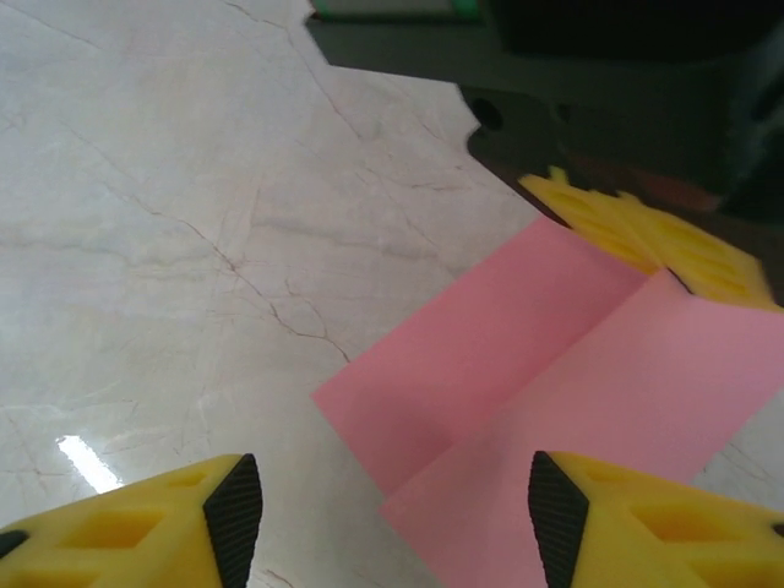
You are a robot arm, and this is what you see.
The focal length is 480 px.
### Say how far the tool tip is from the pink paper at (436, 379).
Close to 67 mm.

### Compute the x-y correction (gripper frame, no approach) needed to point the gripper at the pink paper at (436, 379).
It's 15 mm right and 22 mm down.

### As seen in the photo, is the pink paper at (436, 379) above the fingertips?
Yes.

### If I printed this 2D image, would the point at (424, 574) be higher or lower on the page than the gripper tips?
The point at (424, 574) is lower in the 2D image.

